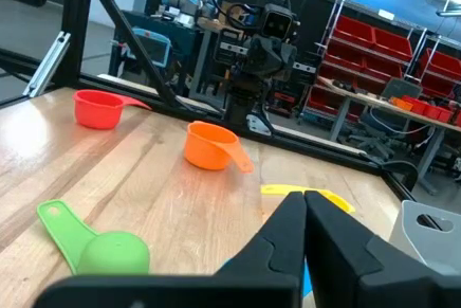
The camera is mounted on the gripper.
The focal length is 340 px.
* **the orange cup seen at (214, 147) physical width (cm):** 9
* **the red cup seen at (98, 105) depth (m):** 0.53
